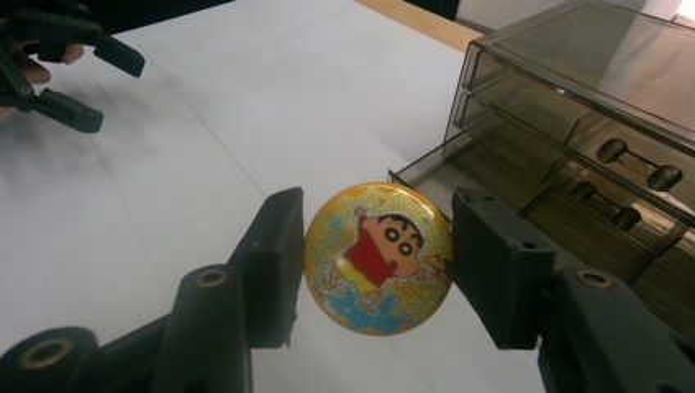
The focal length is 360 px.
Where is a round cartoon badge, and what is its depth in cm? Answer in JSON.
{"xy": [377, 244], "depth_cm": 8.4}
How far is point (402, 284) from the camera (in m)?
0.083
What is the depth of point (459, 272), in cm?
8.6
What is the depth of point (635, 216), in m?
0.192
